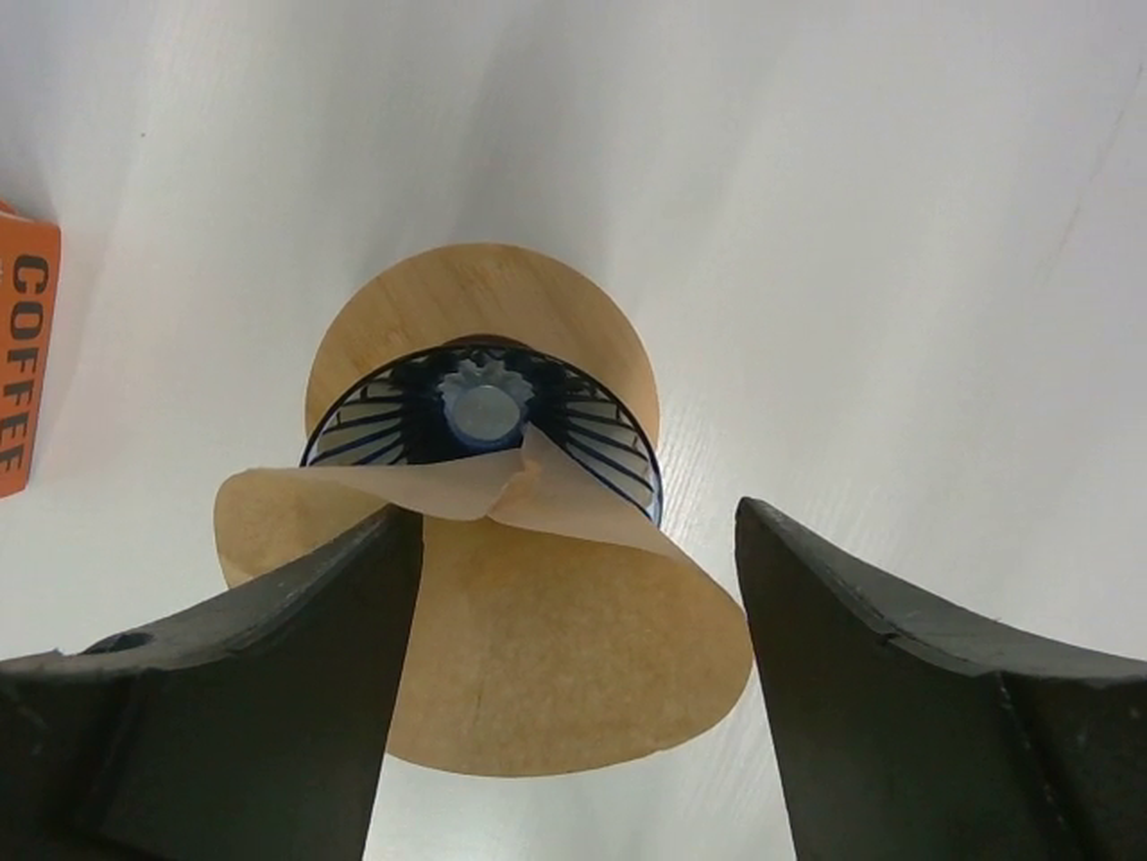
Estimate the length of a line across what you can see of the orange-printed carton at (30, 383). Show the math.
True size: about 12.0 cm
Edge pixels: (30, 219), (30, 474)
Size in pixels = 474 - 219 = 255 px
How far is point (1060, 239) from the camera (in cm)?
35.6
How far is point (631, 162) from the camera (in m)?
0.333
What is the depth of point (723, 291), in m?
0.347
